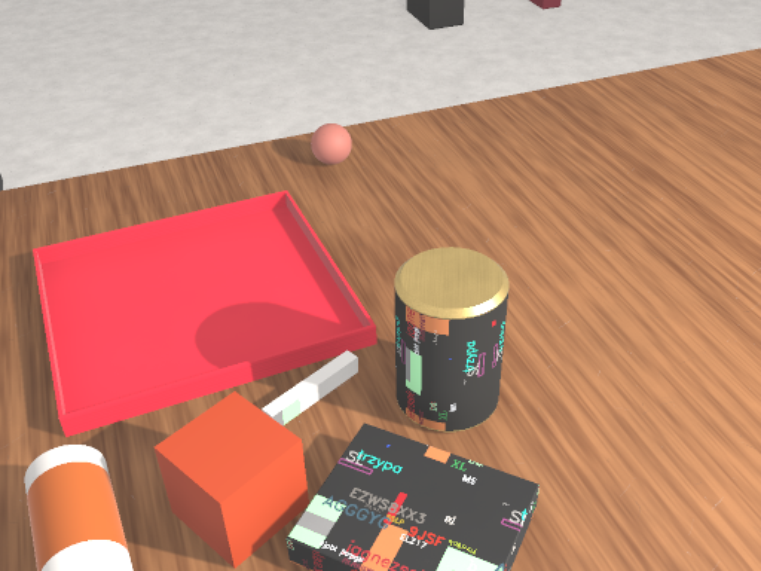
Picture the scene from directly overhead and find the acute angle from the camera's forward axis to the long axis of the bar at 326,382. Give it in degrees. 45
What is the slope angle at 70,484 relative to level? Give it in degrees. 9
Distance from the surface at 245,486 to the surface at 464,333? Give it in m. 0.160
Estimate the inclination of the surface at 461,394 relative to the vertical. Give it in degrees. 0
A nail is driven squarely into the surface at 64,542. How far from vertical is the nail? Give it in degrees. 12
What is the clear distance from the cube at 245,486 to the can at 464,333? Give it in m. 0.095
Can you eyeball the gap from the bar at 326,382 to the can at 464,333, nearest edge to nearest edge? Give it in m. 0.034
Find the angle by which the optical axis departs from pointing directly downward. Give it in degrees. 52
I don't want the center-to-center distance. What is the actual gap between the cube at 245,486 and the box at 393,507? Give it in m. 0.010
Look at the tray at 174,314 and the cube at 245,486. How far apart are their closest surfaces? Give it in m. 0.068
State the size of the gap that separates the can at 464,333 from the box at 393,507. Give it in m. 0.029
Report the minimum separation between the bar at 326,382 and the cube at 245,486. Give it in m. 0.027
